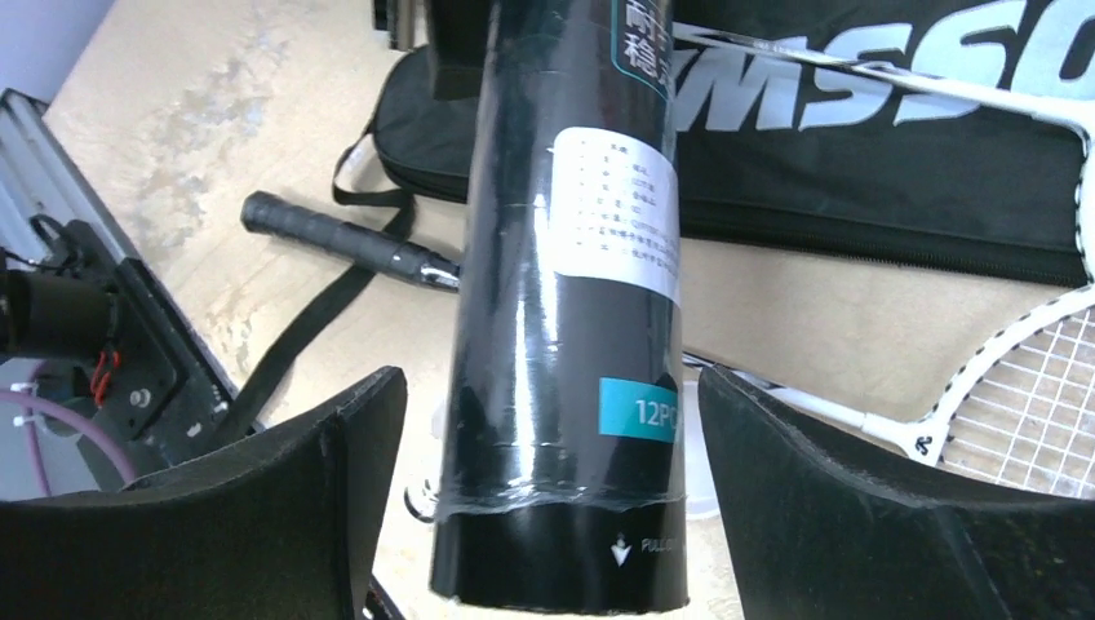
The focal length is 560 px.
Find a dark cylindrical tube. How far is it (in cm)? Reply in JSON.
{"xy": [561, 497], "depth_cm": 11.9}
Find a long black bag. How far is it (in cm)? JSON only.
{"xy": [842, 167], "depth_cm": 27.0}
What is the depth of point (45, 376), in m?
0.461
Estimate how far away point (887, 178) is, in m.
0.262
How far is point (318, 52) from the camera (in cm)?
40.7
